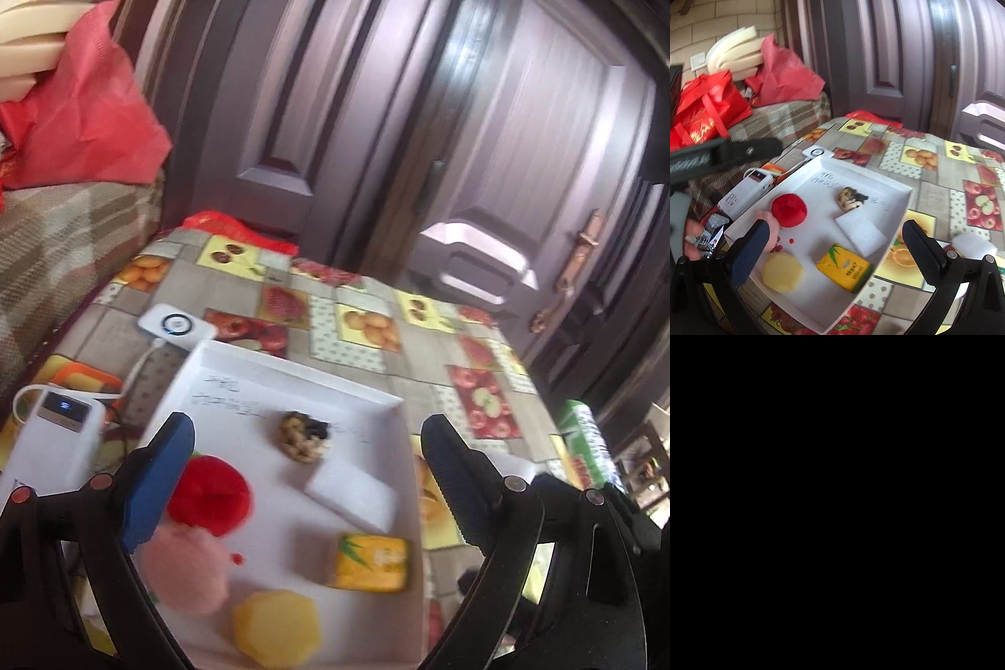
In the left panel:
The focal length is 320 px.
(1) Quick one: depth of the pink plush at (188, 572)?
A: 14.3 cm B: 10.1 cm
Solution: A
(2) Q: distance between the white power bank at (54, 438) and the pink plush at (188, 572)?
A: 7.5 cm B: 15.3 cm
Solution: B
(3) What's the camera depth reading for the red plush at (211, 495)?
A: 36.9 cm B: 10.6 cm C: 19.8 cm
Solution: C
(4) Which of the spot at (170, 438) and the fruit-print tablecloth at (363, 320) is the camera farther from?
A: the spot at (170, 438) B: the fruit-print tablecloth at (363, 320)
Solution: B
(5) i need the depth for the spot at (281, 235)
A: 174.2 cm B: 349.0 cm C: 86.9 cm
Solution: C
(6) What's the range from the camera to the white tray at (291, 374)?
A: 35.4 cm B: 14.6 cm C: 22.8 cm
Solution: A
